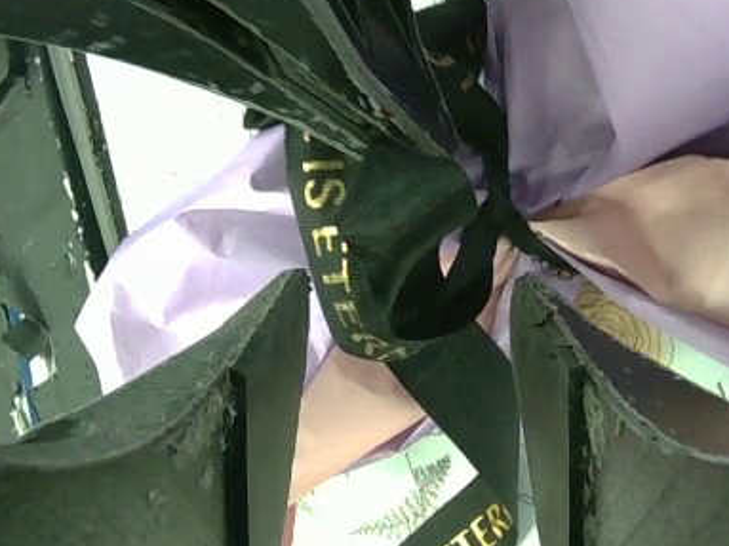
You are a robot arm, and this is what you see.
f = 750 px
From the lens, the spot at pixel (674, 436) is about 2.8 inches away.
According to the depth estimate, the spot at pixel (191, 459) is 2.9 inches from the camera.
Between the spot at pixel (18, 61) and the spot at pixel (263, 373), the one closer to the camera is the spot at pixel (263, 373).
